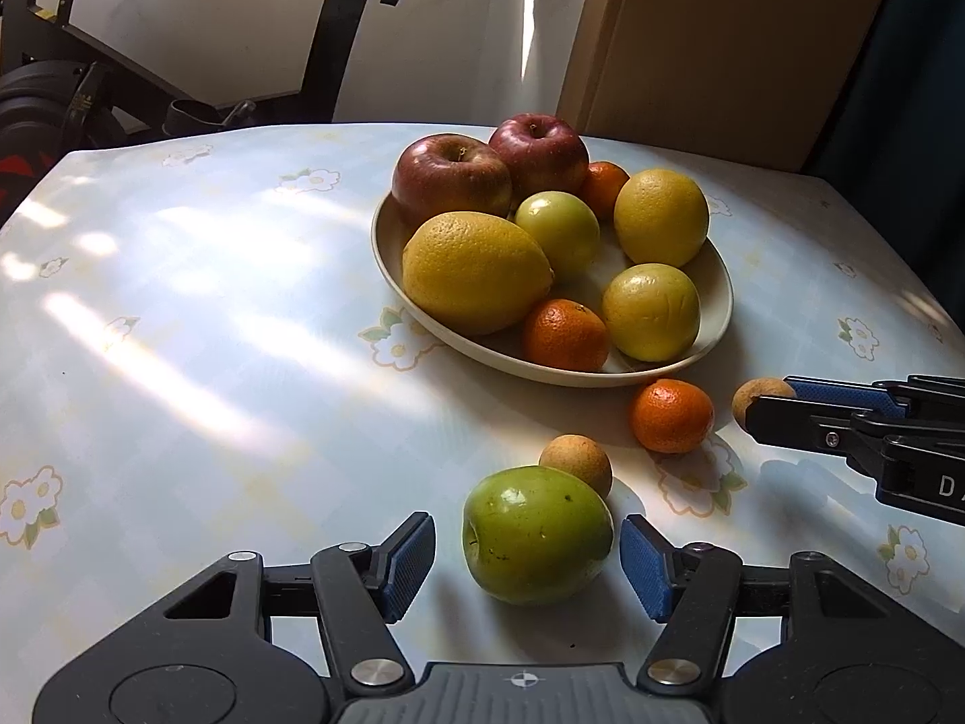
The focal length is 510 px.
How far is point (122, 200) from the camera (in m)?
0.261
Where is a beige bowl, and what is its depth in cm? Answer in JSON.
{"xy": [727, 285], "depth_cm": 26.2}
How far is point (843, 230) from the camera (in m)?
0.430
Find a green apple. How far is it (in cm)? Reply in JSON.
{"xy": [539, 535], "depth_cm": 14.2}
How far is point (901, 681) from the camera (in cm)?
4.7
